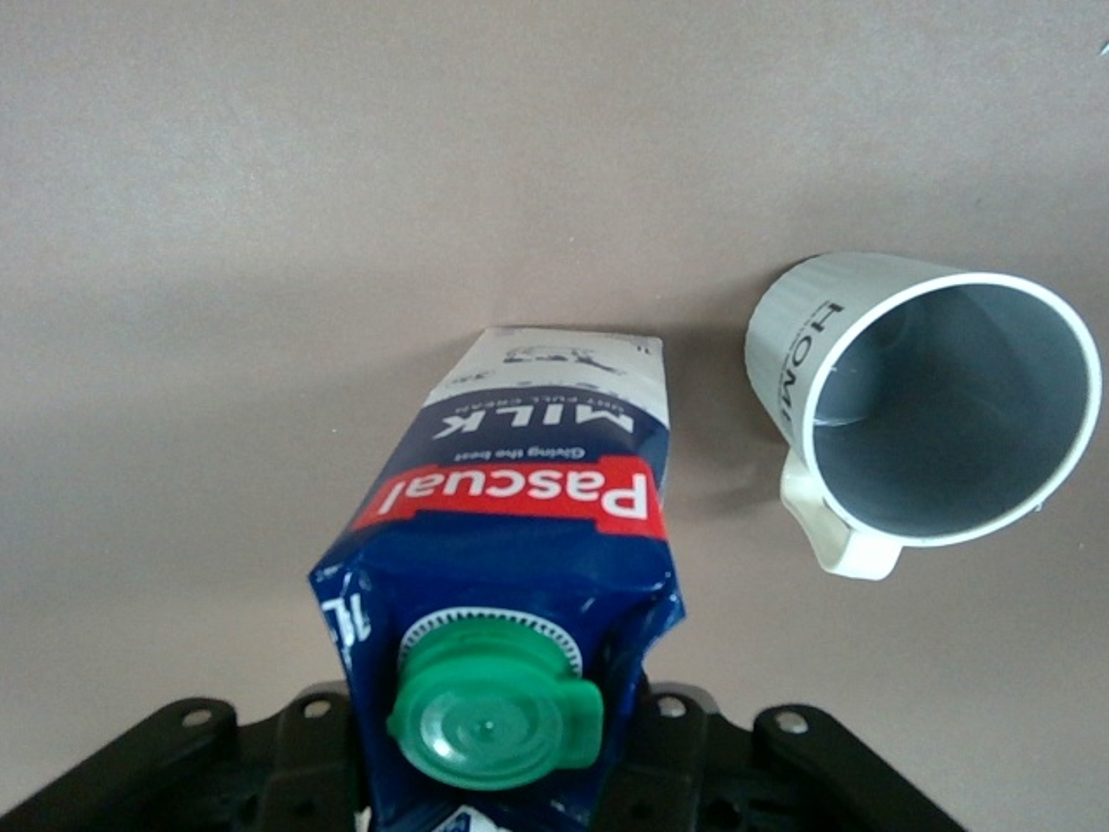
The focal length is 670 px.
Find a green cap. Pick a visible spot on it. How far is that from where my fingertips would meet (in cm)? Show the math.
Where the fingertips would meet: at (517, 677), depth ≈ 16.4 cm
Green cap: at (494, 711), depth ≈ 10.2 cm
Ahead = object depth - fingertip depth = 10.2 - 16.4 = -6.2 cm
Right of the fingertips ≈ 0.0 cm
Down from the fingertips ≈ -1.9 cm
Distance = √(ahead² + right² + down²) = √((-6.2)² + 0.0² + (-1.9)²) = 6.5 cm
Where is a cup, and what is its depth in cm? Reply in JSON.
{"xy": [929, 390], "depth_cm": 26.0}
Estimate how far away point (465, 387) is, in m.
0.178
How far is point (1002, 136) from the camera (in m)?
0.251
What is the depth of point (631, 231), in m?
0.269
